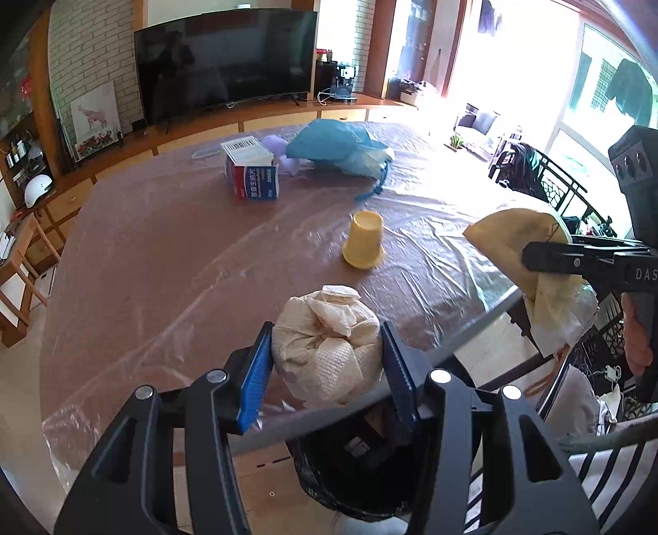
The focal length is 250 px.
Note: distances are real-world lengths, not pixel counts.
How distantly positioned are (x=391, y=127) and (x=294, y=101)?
155.7cm

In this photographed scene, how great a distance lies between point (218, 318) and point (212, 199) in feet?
0.503

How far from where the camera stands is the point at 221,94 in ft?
4.329

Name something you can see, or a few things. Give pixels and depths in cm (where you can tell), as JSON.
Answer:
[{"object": "yellow paper cup", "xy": [364, 240], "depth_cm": 18.7}, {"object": "dark metal chair", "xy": [551, 181]}, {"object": "small blue-and-white carton", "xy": [250, 168], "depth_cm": 23.3}, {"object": "brown table", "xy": [164, 255], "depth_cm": 19.7}, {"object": "black-lined trash bin", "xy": [350, 485]}, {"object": "blue plastic bag", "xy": [337, 146], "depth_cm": 25.3}]

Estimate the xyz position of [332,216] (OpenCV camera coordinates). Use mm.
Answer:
(6, -53, 248)

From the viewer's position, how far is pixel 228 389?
7.0 centimetres

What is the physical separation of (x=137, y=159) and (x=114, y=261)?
146.0 cm

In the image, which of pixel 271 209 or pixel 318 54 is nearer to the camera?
pixel 271 209

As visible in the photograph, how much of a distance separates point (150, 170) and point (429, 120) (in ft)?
8.961

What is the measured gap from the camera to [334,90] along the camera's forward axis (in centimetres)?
167.9

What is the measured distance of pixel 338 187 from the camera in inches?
11.19

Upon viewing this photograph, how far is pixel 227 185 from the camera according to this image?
0.274 m

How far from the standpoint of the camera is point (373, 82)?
2010 mm

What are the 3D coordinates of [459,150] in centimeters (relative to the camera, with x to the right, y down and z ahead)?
(152.3, -135.6, 235.9)

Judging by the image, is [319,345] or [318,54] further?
[318,54]

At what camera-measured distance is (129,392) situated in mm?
115

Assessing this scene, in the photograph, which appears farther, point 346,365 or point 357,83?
point 357,83

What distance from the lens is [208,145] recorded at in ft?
1.161
